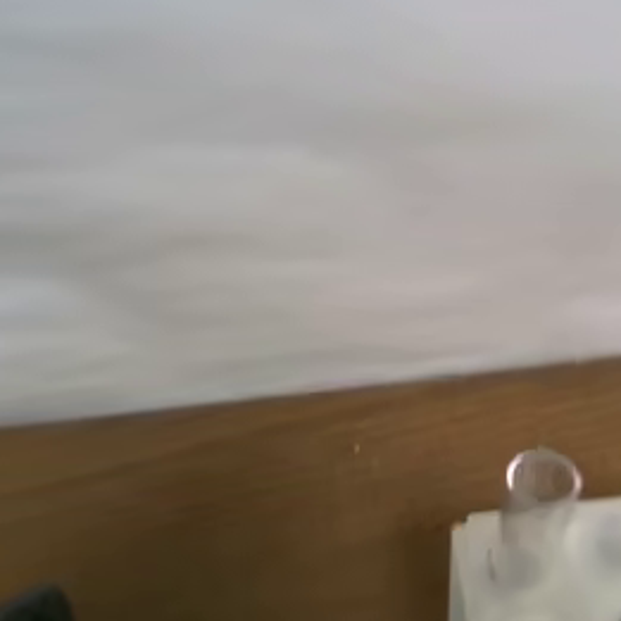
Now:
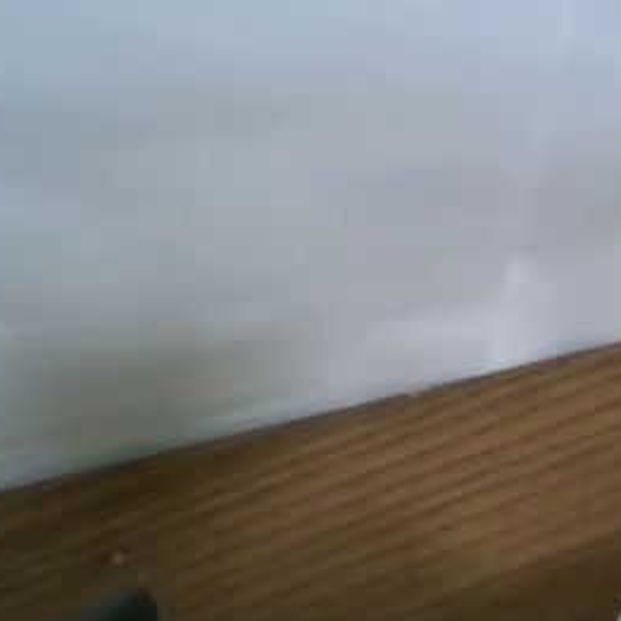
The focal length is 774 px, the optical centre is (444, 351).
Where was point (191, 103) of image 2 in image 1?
[466, 121]
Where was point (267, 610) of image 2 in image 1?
[465, 496]
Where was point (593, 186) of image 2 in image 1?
out of view
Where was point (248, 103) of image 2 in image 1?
[502, 123]
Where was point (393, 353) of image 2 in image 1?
[568, 326]
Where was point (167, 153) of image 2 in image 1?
[443, 154]
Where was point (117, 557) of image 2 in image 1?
[357, 448]
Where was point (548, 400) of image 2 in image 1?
out of view
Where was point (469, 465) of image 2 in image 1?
out of view
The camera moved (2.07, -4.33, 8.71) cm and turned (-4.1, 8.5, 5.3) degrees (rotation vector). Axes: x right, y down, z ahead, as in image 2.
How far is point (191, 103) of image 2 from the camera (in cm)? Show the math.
Same point in image 1: (466, 121)
Lens distortion: small
Without the rotation = (466, 121) rotated by (4.1, -8.5, -5.3) degrees = (325, 61)
Shift in x = 325 - 191 = 134 px
Pixels from centre = 325 - 444 = -119 px
Depth = (focal length * move right - pixels from centre * move ahead) / shift = (774 * 2.07 - (-119) * 8.71) / 134 = (1602.18 - (-1036.49)) / 134 = 2638.67 / 134 = 19.7 cm
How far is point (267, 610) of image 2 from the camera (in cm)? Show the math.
Same point in image 1: (465, 496)
Lens distortion: small
Without the rotation = (465, 496) rotated by (4.1, -8.5, -5.3) degrees = (361, 443)
Shift in y = 443 - 610 = -167 px
Pixels from centre = 443 - 351 = 92 px
Depth = (focal length * move down - pixels from centre * move ahead) / shift = (774 * (-4.33) - 92 * 8.71) / (-167) = (-3351.42 - 801.32) / (-167) = -4152.74 / (-167) = 24.9 cm
